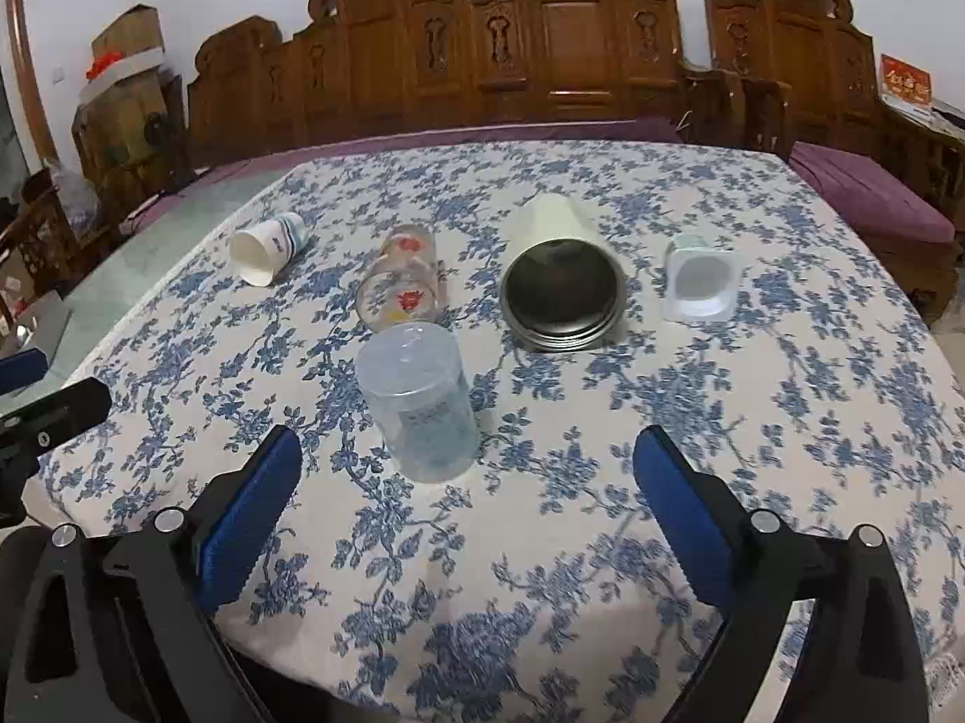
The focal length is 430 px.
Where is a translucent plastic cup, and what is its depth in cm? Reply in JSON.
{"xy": [409, 367], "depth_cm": 21.0}
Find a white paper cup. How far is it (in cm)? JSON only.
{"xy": [262, 248], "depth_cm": 42.8}
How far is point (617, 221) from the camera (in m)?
0.460
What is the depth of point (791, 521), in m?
0.172
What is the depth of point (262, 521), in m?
0.086
